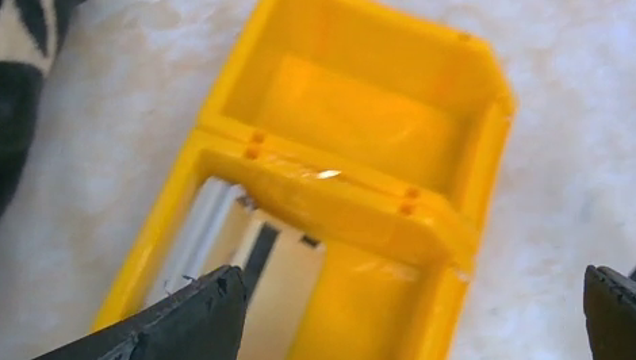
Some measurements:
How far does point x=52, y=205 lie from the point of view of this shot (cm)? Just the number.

39

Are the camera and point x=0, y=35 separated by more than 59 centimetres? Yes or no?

No.

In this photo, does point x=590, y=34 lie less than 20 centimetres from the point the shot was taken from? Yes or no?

No.

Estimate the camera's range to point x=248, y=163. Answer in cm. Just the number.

32

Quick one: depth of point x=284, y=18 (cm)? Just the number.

38

